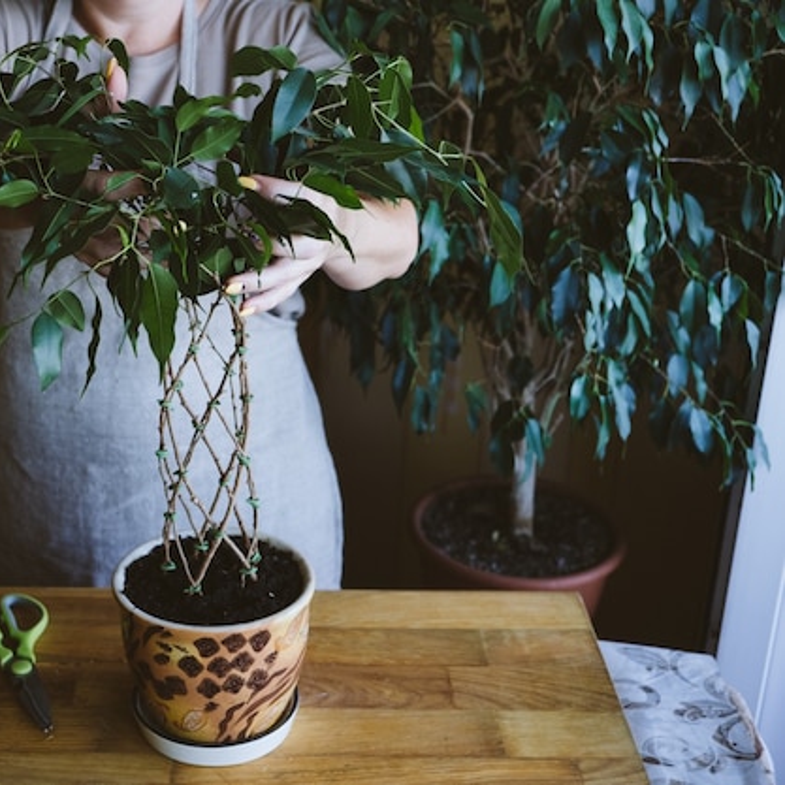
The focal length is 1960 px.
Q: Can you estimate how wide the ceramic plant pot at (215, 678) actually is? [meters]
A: Around 0.19 m
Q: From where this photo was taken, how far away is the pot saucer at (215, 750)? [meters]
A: Around 1.65 m
